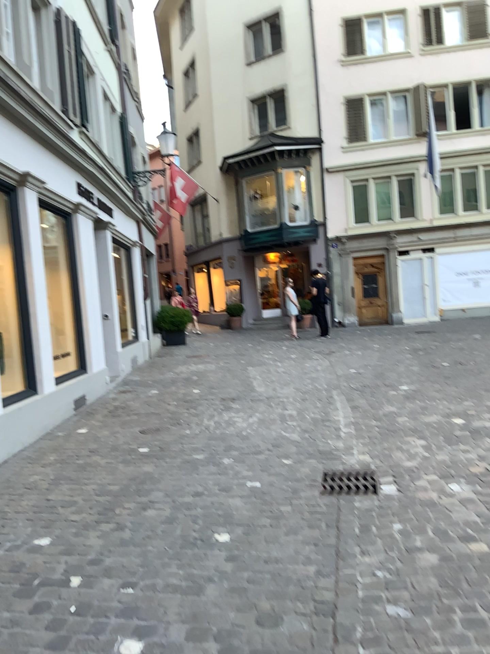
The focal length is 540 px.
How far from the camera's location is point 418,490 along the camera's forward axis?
11.2ft

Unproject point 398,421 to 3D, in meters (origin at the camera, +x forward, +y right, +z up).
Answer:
(4.98, 1.41, -0.93)

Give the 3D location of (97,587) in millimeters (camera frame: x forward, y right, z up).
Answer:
(2475, -668, -1216)

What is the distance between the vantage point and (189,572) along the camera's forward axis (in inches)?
101

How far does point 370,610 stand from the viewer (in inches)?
85.8

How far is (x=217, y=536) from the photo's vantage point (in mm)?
2951

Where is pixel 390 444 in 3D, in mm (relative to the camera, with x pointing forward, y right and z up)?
(4422, 1191, -1012)

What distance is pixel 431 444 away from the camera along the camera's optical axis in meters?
4.29

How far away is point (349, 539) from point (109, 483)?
6.12ft

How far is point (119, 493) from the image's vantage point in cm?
370

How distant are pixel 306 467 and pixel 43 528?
6.14ft

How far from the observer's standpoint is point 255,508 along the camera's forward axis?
334cm

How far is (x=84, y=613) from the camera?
2279 mm

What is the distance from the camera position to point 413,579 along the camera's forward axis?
2.38m
